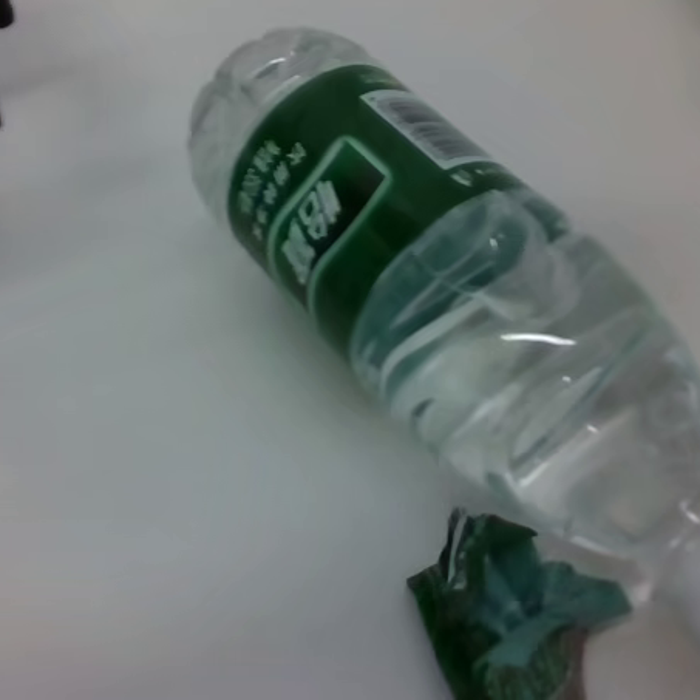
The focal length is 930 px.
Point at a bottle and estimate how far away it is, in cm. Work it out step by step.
Location: (495, 328)
Edge pixels: (418, 438), (597, 243)
Apparent size = sqrt((597 - 418)**2 + (438 - 243)**2) = 265 px
True size ~ 5.6 cm
Distance = focal length * true size / apparent size = 930 * 5.6 / 265 = 19.7 cm
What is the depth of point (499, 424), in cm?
18.6
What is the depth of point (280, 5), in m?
0.34
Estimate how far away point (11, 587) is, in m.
0.23
